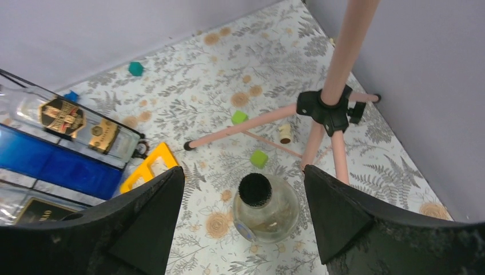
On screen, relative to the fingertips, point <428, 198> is lower.
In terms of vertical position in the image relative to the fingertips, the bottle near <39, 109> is further up.
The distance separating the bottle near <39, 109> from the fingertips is 44 cm.
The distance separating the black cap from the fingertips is 7 cm.
